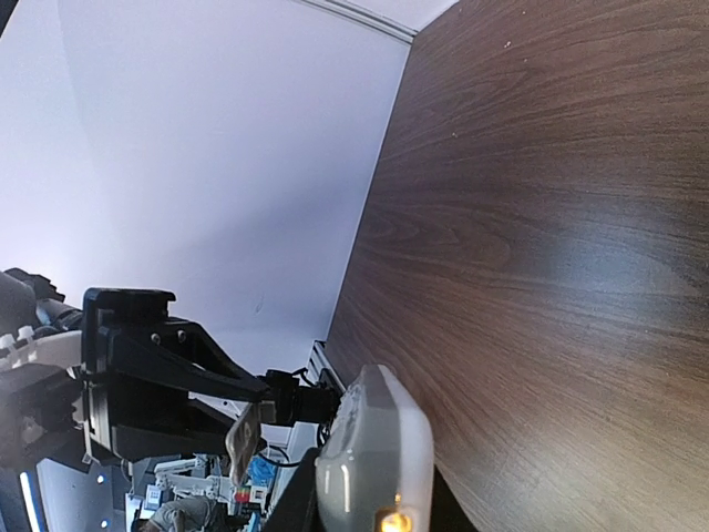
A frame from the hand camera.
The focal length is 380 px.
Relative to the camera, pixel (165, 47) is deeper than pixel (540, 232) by 321 mm.
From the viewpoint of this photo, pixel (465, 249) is 388 mm away.
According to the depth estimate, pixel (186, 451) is 154 mm from the camera.
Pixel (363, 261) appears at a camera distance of 663 mm.
